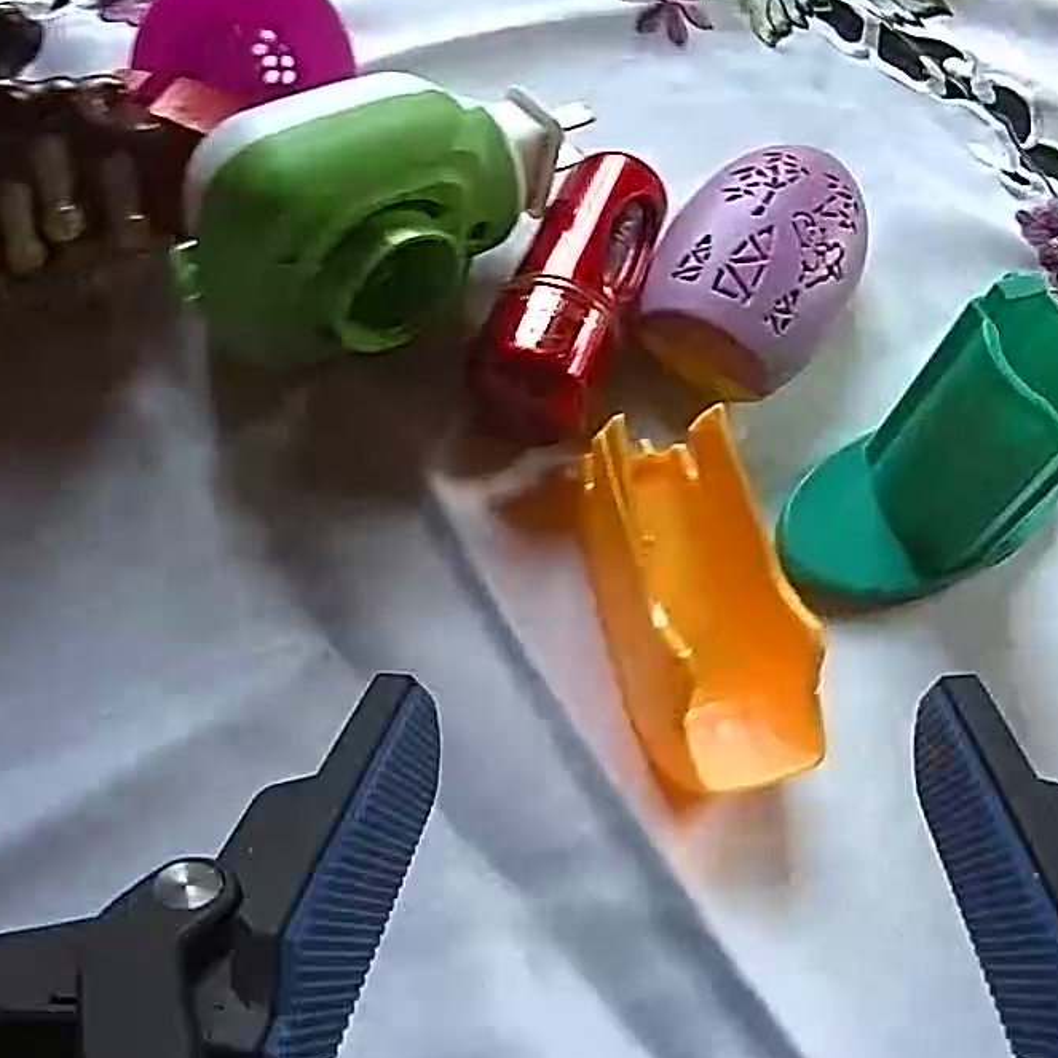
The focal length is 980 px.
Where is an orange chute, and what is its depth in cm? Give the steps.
Location: (709, 610)
Endpoints: (659, 444), (757, 792)
Apparent size = sqrt((757 - 659)^2 + (792 - 444)^2) = 362 px
Physical size ≈ 6.2 cm
Distance from the camera = focal length * physical size / apparent size = 980 * 6.2 / 362 = 16.8 cm
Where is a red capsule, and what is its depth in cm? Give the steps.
Location: (573, 291)
Endpoints: (516, 272), (628, 319)
Apparent size = sqrt((628 - 516)^2 + (319 - 272)^2) = 121 px
Physical size ≈ 2.3 cm
Distance from the camera = focal length * physical size / apparent size = 980 * 2.3 / 121 = 18.6 cm
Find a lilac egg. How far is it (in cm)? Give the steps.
Location: (760, 267)
Endpoints: (675, 212), (836, 325)
Apparent size = sqrt((836 - 675)^2 + (325 - 212)^2) = 197 px
Physical size ≈ 4.2 cm
Distance from the camera = focal length * physical size / apparent size = 980 * 4.2 / 197 = 20.9 cm
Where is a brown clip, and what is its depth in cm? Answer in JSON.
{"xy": [23, 219], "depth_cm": 14.0}
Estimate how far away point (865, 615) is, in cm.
18.8
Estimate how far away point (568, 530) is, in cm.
18.2
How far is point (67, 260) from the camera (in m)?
0.153
